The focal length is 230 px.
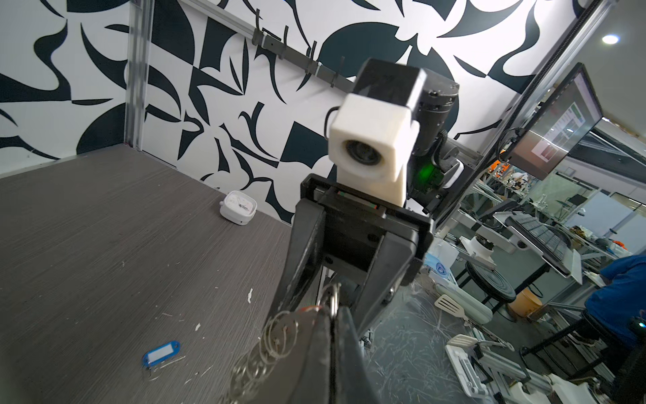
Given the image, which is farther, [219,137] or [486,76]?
[219,137]

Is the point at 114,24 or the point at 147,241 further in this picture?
the point at 114,24

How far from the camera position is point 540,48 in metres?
0.562

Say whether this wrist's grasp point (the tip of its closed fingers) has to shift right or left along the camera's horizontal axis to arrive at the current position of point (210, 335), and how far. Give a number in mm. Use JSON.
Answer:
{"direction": "left", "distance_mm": 220}

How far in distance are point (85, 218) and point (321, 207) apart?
604mm

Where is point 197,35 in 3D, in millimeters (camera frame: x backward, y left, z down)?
(-632, 377, -413)

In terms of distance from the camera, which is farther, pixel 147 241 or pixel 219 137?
pixel 219 137

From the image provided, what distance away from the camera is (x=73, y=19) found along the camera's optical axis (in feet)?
1.642

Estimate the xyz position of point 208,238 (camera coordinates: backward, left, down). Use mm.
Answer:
(-574, 314, 107)

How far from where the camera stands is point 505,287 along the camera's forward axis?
1.471m

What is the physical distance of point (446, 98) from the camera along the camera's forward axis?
17.3 centimetres

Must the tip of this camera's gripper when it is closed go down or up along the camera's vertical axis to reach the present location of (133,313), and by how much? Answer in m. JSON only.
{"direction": "down", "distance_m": 0.141}

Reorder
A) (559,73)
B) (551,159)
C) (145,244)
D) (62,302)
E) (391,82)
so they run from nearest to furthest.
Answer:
(391,82), (62,302), (145,244), (559,73), (551,159)

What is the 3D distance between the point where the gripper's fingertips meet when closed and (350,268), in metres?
0.088

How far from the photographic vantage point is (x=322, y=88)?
0.648m

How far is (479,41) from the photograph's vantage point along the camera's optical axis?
22.50 inches

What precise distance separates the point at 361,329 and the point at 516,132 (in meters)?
0.565

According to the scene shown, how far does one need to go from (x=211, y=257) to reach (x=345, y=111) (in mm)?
554

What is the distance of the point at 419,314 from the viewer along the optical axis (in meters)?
0.692

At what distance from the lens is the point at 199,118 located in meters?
0.723

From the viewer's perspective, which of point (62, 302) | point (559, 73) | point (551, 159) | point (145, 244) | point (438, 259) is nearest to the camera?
point (62, 302)

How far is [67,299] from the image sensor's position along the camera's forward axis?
362mm

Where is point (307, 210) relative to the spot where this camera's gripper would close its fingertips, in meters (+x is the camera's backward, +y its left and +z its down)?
(-0.062, 0.016, -0.040)

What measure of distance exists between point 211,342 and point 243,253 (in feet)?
0.693

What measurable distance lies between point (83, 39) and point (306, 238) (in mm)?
779

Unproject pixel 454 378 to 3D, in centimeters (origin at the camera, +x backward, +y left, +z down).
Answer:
(-56.3, -30.7, 43.3)

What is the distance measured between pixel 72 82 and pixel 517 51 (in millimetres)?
1104
